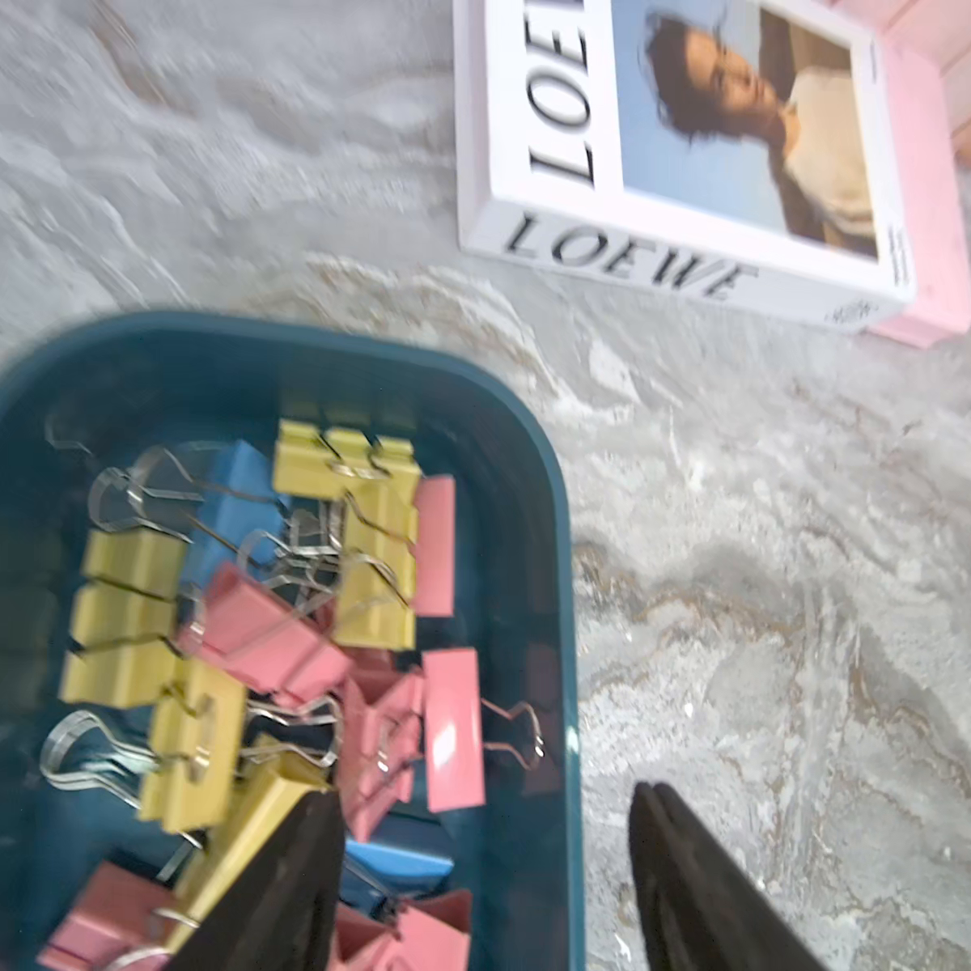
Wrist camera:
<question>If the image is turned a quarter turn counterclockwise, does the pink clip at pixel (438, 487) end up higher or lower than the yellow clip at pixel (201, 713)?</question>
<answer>higher</answer>
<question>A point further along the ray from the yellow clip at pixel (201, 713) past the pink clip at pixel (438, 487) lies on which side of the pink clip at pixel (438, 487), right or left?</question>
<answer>right</answer>
